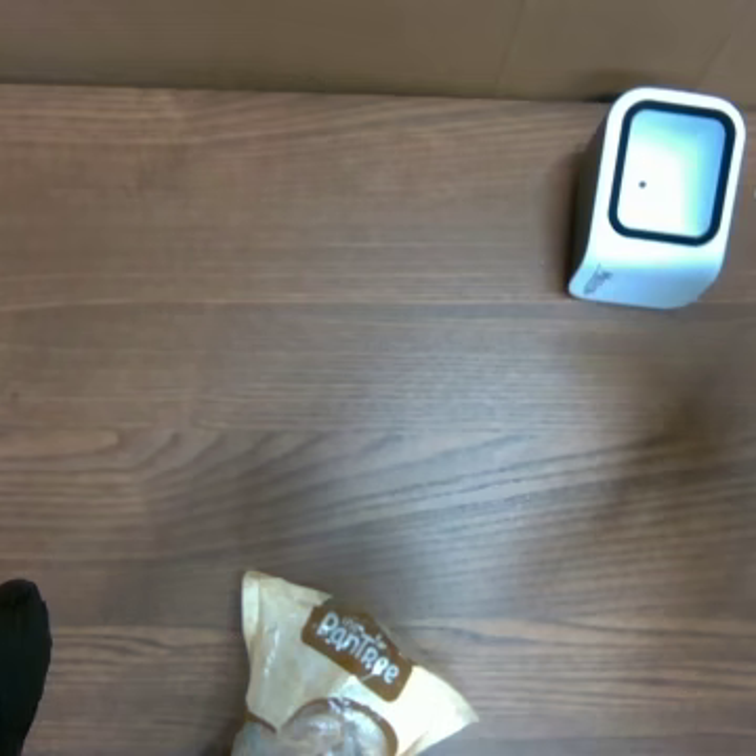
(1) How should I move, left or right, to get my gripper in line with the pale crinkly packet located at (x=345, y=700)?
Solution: Left.
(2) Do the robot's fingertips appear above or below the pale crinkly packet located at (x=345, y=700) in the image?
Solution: Above.
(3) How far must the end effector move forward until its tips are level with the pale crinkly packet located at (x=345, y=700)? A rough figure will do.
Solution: 19 centimeters.
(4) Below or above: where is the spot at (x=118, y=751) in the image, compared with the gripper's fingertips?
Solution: Below.
